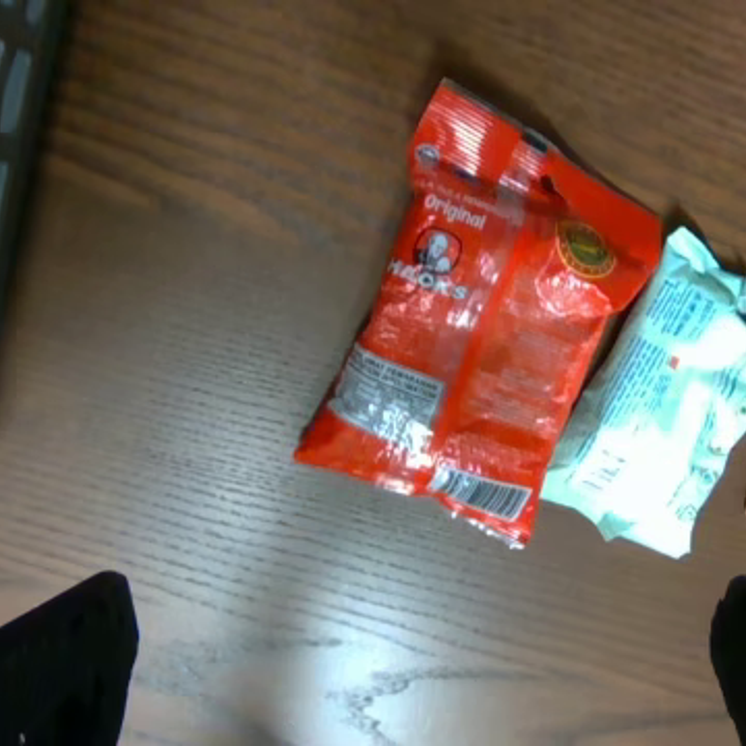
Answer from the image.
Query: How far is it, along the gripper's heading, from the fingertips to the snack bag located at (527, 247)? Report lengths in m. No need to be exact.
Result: about 0.18m
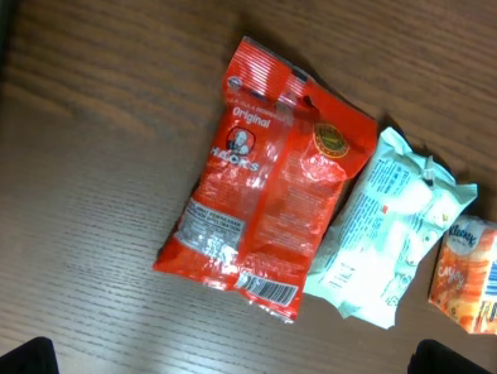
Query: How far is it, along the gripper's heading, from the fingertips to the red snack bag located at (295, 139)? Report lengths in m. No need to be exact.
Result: about 0.18m
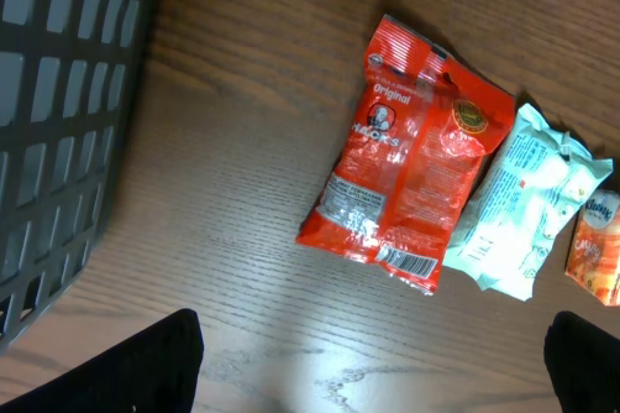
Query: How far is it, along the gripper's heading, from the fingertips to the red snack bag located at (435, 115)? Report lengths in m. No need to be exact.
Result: about 0.18m
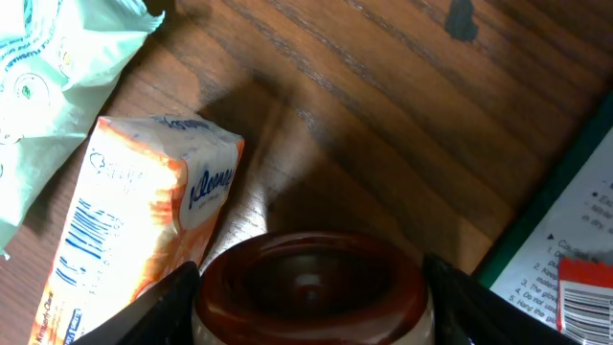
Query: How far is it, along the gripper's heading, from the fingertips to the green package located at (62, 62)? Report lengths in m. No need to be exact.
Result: about 0.03m
